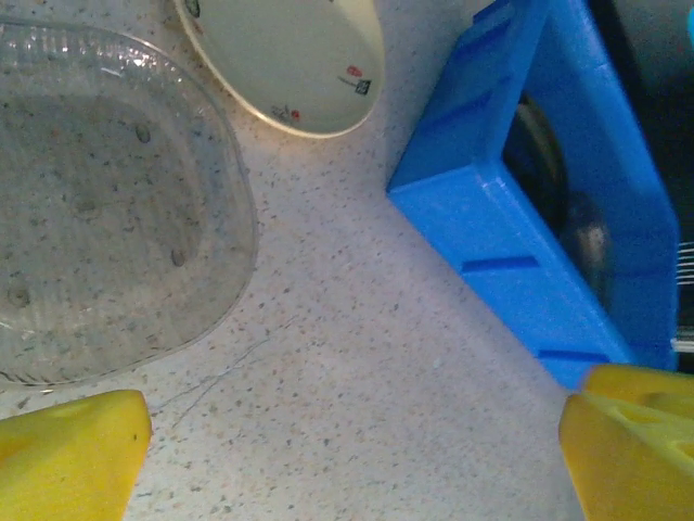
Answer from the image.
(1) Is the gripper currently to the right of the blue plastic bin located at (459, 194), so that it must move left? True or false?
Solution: False.
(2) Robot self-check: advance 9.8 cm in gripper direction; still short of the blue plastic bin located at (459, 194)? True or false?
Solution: True.
